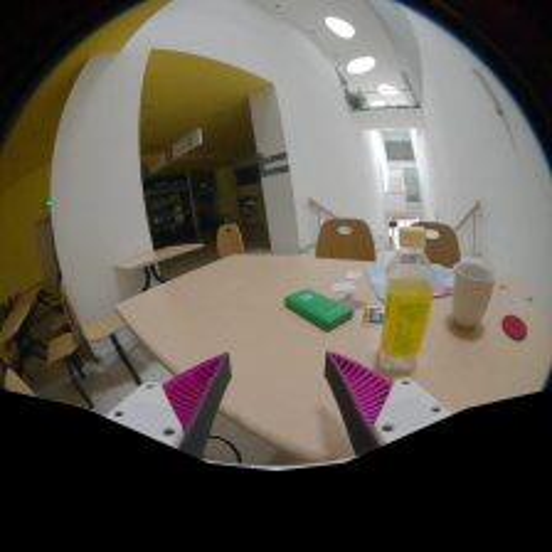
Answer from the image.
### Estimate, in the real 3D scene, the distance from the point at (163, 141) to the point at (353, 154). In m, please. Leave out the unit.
5.18

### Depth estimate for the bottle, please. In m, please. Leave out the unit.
0.20

